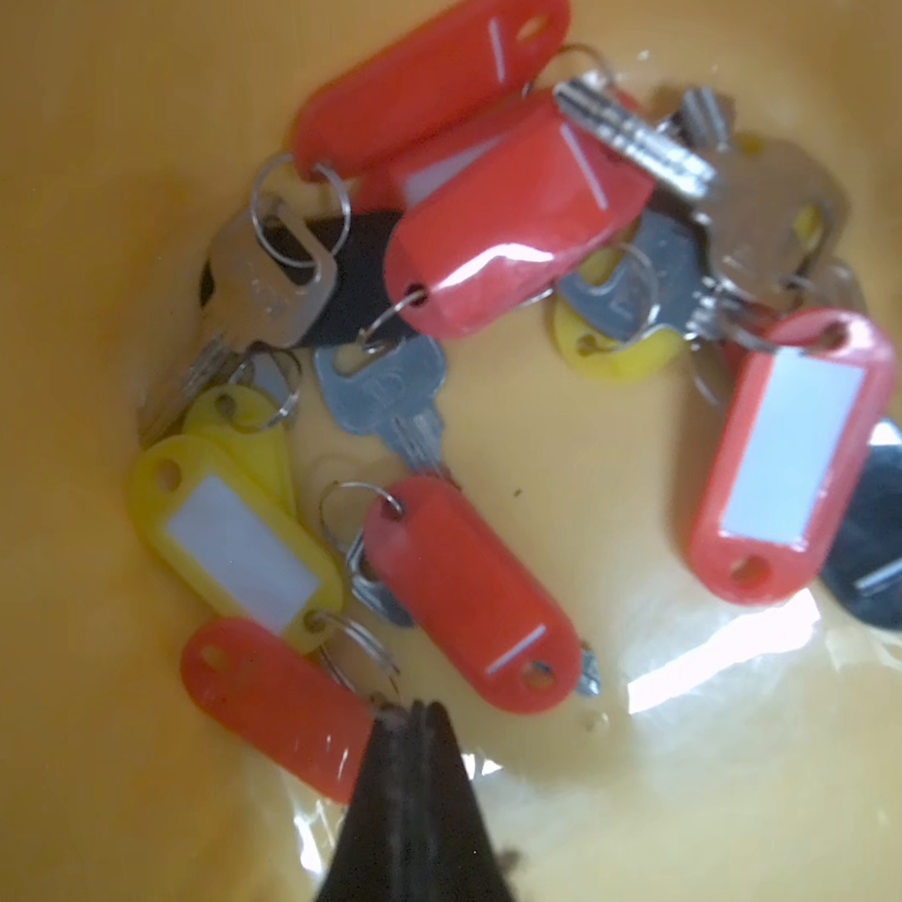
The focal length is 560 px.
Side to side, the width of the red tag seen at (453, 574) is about 2.1 centimeters.
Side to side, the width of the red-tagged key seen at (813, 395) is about 2.2 centimeters.
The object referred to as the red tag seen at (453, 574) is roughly 4.4 centimeters long.
